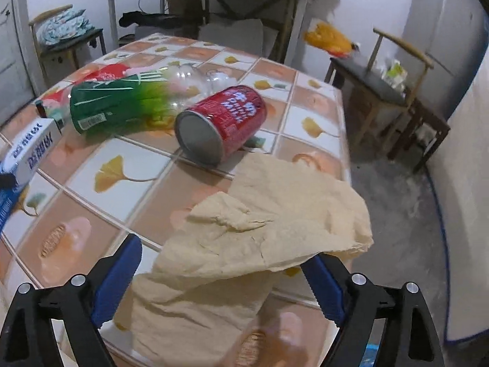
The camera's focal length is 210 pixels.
I need the length of the red drink can seen at (212, 128). Roughly is fine. Write numbers in words. -> four inches
I'm wondering whether the red drink can seen at (212, 128) is less wide than 5 inches. Reply YES or NO. -> YES
Distance of the brown paper seen at (222, 295) from the lens? Roughly is fine. Write numbers in words. -> five inches
